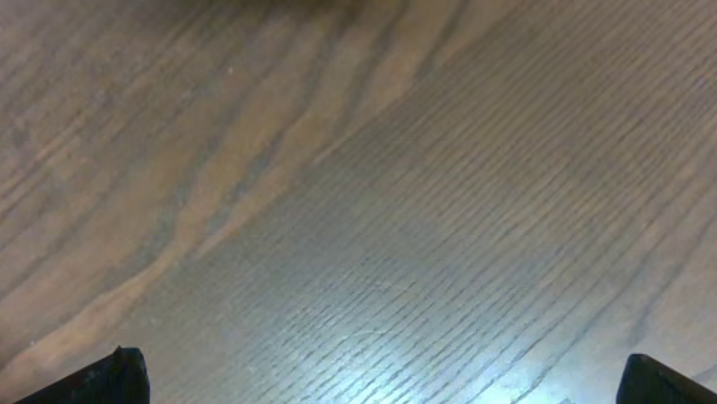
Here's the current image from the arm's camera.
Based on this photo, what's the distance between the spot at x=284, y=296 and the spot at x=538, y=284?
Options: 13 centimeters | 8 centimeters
13 centimeters
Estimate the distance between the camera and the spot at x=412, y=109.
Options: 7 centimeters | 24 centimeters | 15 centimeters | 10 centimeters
24 centimeters
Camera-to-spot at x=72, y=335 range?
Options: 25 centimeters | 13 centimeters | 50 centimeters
25 centimeters
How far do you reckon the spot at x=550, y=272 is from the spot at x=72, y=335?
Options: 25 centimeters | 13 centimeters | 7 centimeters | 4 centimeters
25 centimeters
